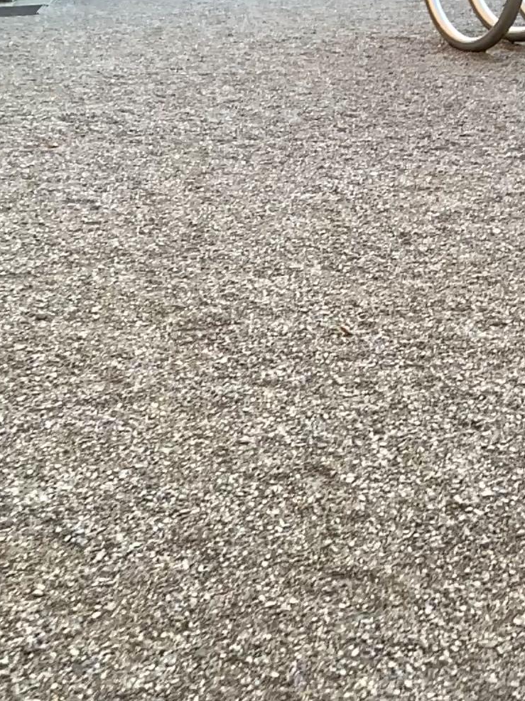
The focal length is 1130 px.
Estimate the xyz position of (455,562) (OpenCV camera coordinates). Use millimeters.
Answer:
(472, 513, 2801)

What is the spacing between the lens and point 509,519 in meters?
2.96

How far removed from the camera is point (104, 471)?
3.30 m

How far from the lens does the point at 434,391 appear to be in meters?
3.68

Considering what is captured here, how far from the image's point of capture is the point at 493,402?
3581 millimetres

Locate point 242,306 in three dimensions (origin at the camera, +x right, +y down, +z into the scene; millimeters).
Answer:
(-76, -173, 4447)

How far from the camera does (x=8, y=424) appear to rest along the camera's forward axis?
362 centimetres

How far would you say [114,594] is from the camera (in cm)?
276

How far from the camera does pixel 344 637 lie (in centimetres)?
257

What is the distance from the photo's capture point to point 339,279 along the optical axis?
4662 millimetres

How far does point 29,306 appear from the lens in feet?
14.9

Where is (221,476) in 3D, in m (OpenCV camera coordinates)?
(-0.11, 0.35, 3.25)
